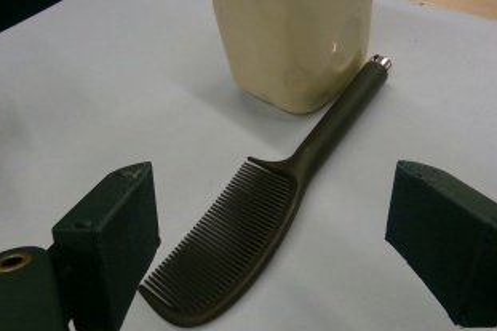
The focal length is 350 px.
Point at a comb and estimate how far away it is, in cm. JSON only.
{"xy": [246, 232], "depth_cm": 19.7}
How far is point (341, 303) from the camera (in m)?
0.169
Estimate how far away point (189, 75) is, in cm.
30.4
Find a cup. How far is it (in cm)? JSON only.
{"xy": [294, 48], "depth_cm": 19.9}
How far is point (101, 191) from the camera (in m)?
0.086
